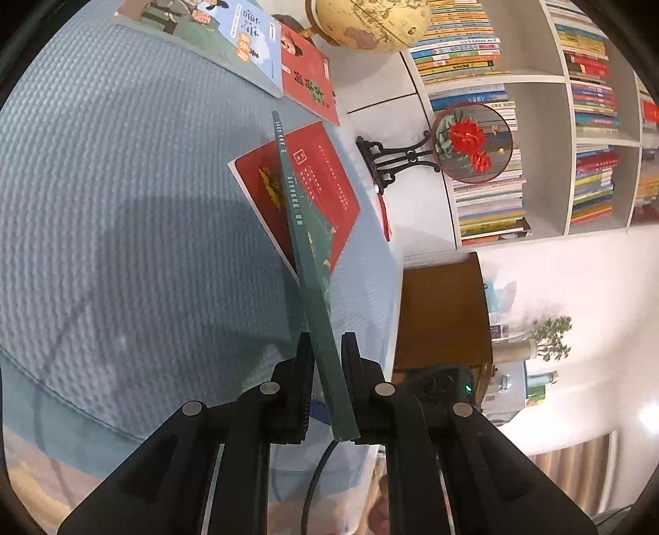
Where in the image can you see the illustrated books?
(231,37)

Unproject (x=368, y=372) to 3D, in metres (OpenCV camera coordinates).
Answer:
(0.015, 0.036, 0.087)

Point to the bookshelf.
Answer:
[535,123]

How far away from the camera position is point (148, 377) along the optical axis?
107mm

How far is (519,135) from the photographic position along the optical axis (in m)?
0.429

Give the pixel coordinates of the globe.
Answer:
[370, 20]

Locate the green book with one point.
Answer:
[307,255]

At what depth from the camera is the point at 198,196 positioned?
0.153 m

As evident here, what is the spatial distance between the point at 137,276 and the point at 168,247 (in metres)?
0.027

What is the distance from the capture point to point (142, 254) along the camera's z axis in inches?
4.51

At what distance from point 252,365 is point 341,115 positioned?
0.498 metres

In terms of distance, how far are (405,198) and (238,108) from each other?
535 mm

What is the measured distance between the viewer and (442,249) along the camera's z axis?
73.2 centimetres

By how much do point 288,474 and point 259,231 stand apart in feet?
0.756

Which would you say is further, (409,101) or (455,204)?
(455,204)

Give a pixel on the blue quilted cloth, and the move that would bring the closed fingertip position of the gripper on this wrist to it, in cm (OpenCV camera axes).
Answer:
(123, 205), offset (-11.3, -7.3, -2.7)

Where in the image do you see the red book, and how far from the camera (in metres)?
(329, 185), 0.327 metres

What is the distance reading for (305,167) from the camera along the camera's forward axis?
0.906 feet

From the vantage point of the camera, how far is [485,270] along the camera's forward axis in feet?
2.420

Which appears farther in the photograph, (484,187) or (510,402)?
(510,402)

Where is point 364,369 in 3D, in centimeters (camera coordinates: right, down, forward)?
(1.4, 3.5, 8.8)

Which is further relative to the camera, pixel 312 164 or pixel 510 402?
pixel 510 402

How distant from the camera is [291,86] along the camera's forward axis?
26.7 cm
